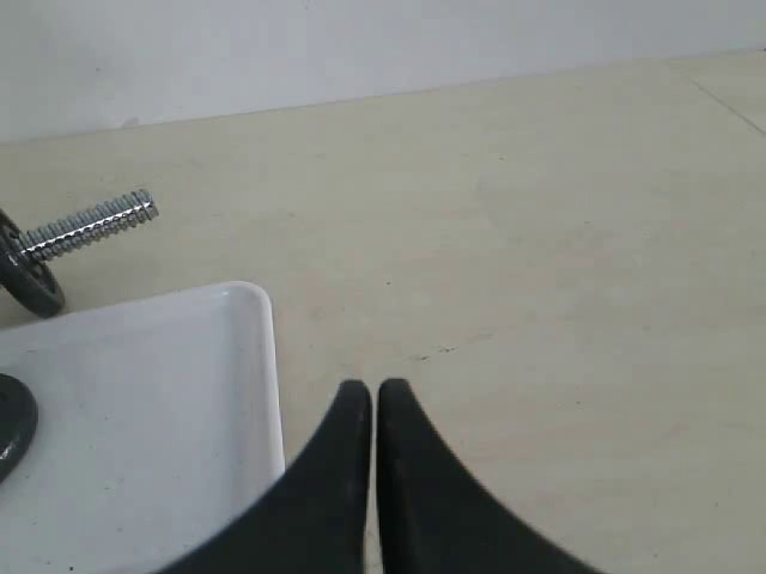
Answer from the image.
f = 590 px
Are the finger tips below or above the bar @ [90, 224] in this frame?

In the frame, the finger tips are below the bar @ [90, 224].

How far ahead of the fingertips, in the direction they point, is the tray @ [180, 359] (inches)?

About 8.7 in along the axis.

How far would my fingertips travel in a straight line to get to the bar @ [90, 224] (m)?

Approximately 0.324 m.

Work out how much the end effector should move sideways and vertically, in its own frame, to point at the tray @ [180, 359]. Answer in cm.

Go 12.1 cm left and 11.2 cm down.

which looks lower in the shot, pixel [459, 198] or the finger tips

The finger tips are lower in the shot.

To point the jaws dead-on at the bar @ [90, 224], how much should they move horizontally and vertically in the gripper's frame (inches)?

Move 7.2 in left and 1.5 in down.

